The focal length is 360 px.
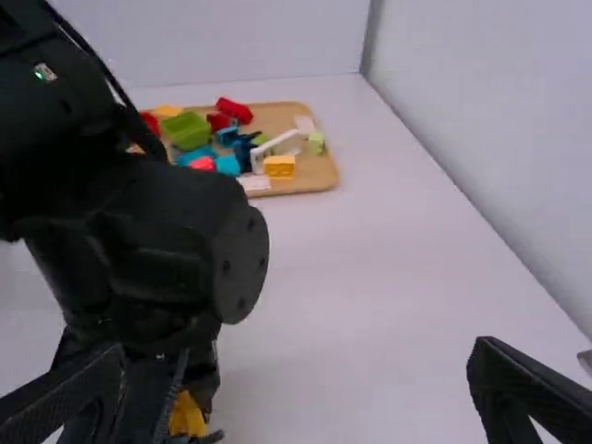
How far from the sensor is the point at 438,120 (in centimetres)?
64.4

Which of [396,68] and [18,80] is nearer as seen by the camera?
[18,80]

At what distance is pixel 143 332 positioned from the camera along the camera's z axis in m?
0.213

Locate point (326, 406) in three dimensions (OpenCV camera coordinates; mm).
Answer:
(28, 167, 335)

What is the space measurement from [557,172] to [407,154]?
24.4cm

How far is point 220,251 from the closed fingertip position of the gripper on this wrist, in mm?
70

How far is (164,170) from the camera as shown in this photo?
167 millimetres

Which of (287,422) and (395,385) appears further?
(395,385)

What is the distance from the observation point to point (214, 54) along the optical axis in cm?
76.3

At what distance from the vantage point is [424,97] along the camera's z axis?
67.5 cm

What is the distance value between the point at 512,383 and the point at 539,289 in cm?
44.7

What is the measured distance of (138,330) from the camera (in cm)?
21.1

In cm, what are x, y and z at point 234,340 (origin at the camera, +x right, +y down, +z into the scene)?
(-6.5, 11.9, 37.6)

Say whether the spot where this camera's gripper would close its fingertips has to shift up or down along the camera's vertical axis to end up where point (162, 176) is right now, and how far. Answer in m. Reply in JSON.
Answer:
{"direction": "up", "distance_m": 0.057}

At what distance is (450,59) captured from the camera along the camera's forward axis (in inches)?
23.29

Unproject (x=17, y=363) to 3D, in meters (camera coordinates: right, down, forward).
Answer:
(-0.272, 0.133, 0.349)

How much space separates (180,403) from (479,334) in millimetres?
315

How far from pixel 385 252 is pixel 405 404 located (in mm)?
190

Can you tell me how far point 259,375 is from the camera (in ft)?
1.156

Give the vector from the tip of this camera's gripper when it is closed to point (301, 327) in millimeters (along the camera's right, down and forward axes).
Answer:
(3, 74, 296)

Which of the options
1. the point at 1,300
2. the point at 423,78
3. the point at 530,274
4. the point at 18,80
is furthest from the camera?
the point at 423,78

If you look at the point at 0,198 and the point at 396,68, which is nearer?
the point at 0,198

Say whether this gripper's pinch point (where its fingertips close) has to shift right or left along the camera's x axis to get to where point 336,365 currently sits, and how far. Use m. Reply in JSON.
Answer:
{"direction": "right", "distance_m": 0.038}

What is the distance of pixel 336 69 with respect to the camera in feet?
2.802

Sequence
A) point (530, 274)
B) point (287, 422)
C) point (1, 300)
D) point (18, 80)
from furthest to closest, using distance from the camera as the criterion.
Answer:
point (530, 274)
point (1, 300)
point (287, 422)
point (18, 80)

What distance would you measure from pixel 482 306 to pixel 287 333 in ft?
0.755
